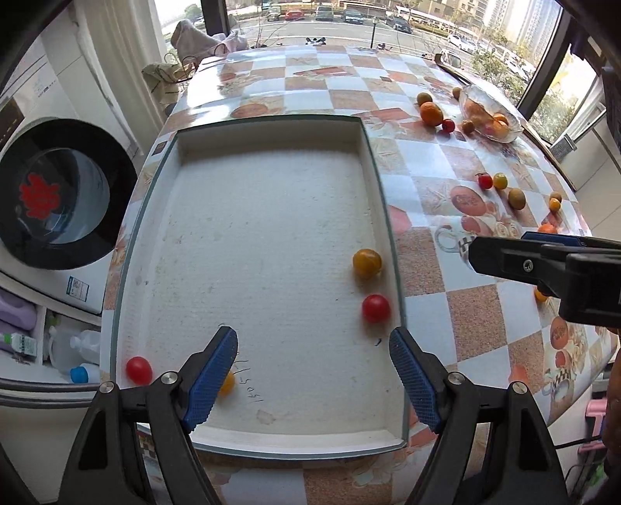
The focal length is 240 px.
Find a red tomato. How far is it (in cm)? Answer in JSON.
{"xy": [375, 308], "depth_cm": 16.0}
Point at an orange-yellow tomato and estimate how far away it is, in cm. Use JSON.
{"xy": [367, 263], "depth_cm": 17.4}
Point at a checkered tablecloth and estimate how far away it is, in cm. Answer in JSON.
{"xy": [439, 155], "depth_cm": 24.7}
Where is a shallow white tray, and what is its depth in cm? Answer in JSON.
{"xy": [268, 241], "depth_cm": 19.3}
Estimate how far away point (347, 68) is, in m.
0.34
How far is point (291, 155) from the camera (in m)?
0.23
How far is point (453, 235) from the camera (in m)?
0.20
